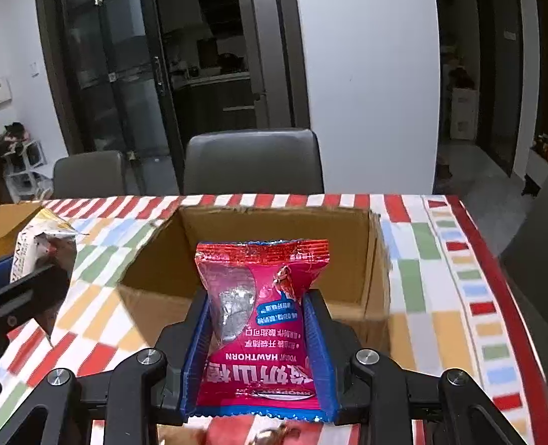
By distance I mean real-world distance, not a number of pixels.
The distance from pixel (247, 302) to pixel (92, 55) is 2.01 meters.
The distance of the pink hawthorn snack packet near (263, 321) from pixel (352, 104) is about 1.34 meters.
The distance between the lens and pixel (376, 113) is 1.26 meters.
